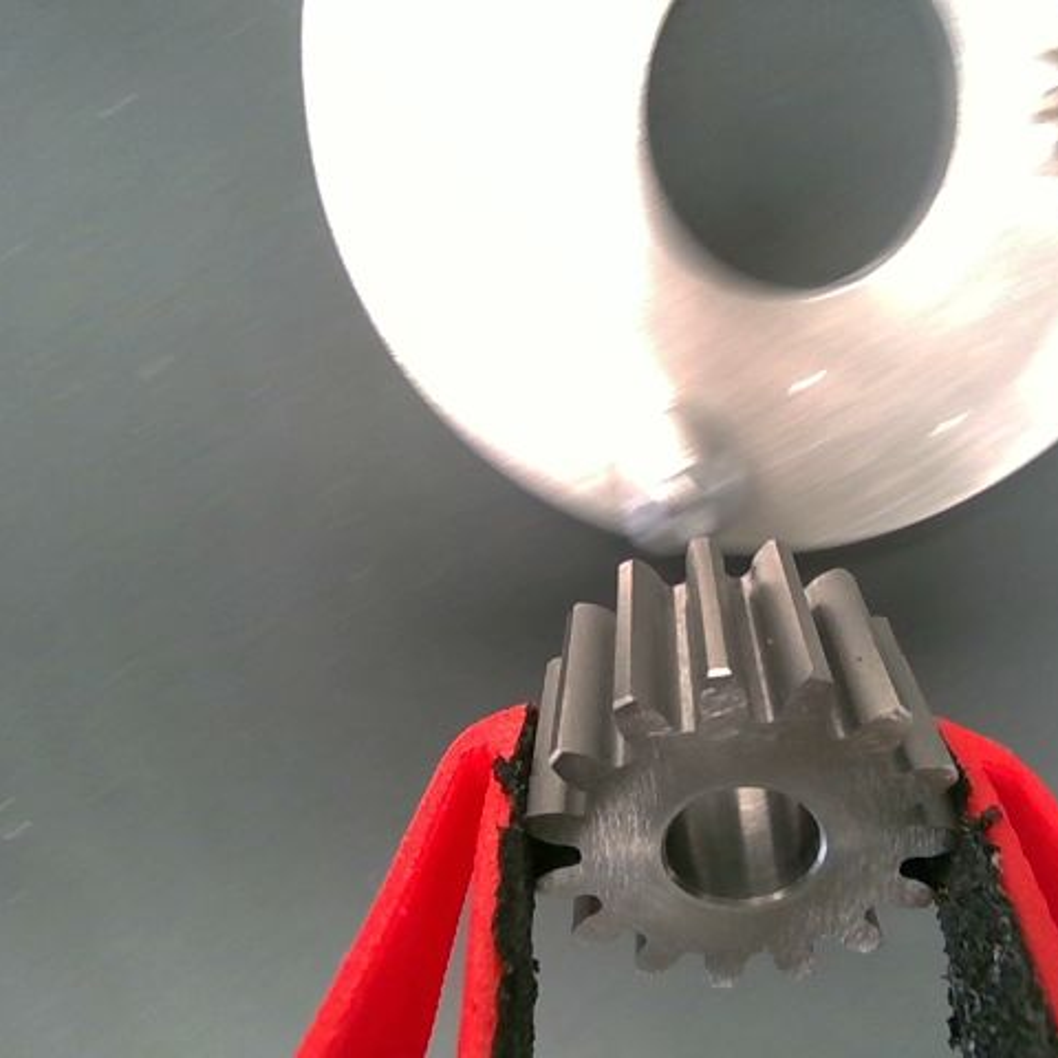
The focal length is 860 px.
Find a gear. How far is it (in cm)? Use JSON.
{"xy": [743, 772], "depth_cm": 7.8}
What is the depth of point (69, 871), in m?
0.169
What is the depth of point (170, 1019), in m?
0.186
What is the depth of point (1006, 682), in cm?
16.9
